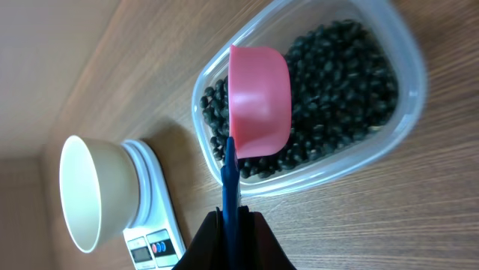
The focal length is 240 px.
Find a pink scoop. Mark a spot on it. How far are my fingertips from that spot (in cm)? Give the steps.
Where the fingertips would meet: pixel (236, 223), depth ≈ 9.5 cm
Pink scoop: pixel (258, 73), depth ≈ 12.9 cm
Ahead = object depth - fingertip depth = 12.9 - 9.5 = 3.4 cm
Right of the fingertips ≈ 1.2 cm
Down from the fingertips ≈ -6.7 cm
Total distance = √(ahead² + right² + down²) = √(3.4² + 1.2² + (-6.7)²) = 7.6 cm
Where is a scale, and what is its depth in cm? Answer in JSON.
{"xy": [153, 239], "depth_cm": 37.3}
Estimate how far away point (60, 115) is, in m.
0.714
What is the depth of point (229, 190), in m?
0.083
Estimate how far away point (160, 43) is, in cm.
37.1
